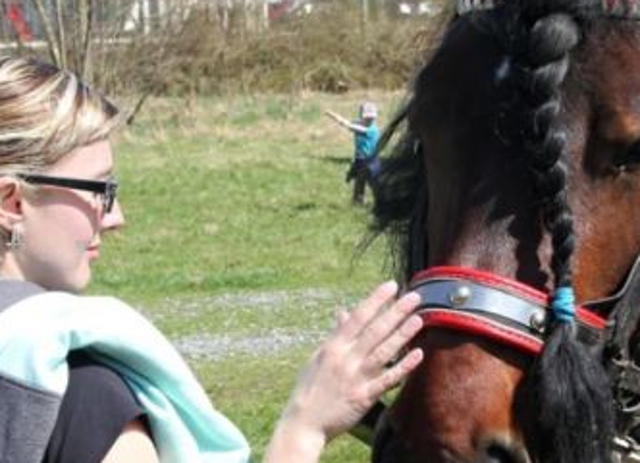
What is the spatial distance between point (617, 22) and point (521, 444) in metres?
0.67

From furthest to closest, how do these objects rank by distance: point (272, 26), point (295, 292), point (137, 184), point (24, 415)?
point (272, 26) → point (137, 184) → point (295, 292) → point (24, 415)

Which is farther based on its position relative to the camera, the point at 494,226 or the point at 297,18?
the point at 297,18

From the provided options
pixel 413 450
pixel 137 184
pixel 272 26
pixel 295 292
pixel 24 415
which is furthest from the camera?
pixel 272 26

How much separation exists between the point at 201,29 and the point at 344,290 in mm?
12881

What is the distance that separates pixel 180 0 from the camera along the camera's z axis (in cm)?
2210

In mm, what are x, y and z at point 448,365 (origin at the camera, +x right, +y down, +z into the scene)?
(171, 179, 1949)

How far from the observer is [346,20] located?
79.0 ft

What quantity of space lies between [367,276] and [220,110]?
412 inches

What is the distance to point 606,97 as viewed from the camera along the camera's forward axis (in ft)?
7.04

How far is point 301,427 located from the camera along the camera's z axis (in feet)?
5.82

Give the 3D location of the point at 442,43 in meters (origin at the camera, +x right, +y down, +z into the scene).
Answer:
(0.19, -0.30, 2.32)

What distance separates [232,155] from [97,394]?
16.4 m

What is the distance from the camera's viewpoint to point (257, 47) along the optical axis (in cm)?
2337

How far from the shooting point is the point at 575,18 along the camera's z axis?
2.16 metres

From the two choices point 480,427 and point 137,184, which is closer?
point 480,427

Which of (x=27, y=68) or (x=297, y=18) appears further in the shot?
(x=297, y=18)

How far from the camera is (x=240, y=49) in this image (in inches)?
909

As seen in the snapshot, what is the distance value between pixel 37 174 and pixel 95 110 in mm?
127

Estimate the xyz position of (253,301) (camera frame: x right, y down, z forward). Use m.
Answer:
(-0.46, 0.49, 10.23)

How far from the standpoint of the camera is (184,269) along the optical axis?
11.5m

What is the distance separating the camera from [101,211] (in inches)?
73.6

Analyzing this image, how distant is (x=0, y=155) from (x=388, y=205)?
1017 mm
